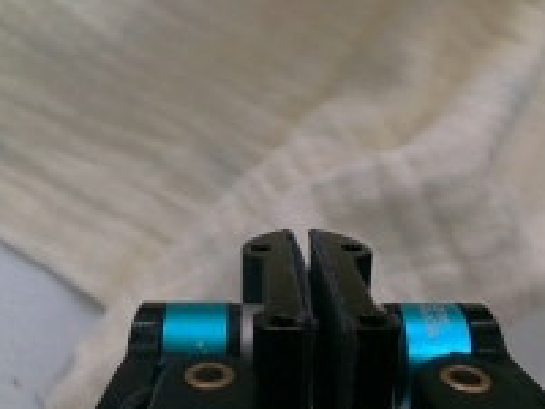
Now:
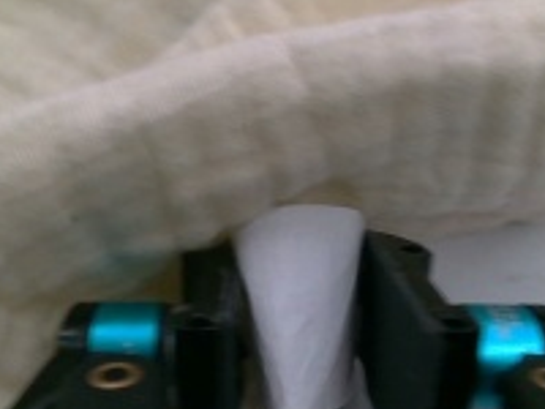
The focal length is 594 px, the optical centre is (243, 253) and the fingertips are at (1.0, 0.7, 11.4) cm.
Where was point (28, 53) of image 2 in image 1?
[108, 182]
